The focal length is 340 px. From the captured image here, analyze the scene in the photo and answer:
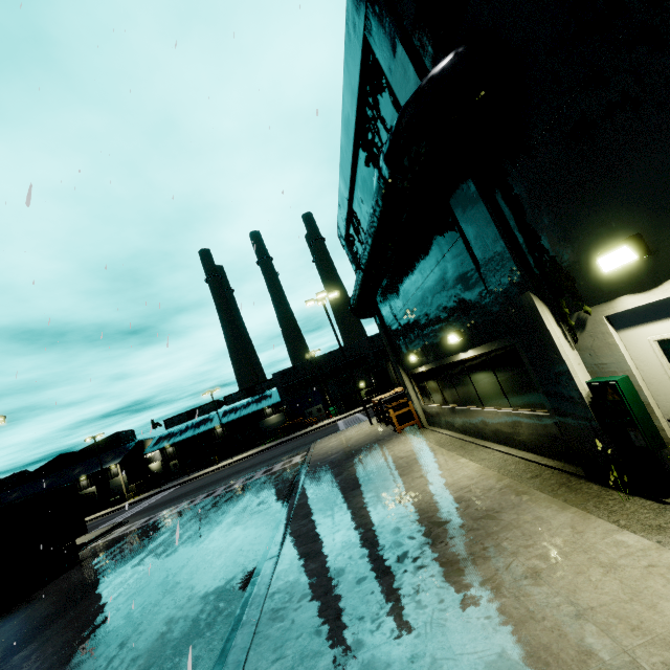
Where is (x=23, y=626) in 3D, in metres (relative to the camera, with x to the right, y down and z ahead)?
(-9.70, 9.08, 10.44)

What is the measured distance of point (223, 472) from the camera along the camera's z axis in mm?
34781

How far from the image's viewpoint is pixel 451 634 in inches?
139

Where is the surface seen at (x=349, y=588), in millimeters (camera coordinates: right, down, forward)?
(215, 3857, 5090)

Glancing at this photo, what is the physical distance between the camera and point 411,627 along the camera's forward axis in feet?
12.6

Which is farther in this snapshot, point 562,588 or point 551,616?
point 562,588

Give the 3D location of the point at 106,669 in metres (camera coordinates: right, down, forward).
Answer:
(-4.15, 6.07, 6.08)

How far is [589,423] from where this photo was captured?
17.1 feet

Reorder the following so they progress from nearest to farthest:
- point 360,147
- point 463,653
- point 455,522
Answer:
1. point 463,653
2. point 455,522
3. point 360,147

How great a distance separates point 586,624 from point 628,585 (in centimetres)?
65

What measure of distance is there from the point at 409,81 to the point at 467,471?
27.6 feet

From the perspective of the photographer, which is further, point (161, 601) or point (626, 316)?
point (161, 601)

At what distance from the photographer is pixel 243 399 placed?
65188 millimetres

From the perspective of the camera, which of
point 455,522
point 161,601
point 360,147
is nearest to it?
point 455,522

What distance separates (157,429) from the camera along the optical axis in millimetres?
69688

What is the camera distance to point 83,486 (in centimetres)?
5353

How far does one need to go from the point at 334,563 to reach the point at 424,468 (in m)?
4.18

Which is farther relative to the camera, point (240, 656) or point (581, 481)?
point (581, 481)

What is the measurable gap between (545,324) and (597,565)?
3.21 meters

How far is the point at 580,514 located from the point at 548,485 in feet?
5.03

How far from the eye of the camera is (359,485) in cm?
1023

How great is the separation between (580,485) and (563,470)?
0.65 metres

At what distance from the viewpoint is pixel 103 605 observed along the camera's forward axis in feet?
31.1
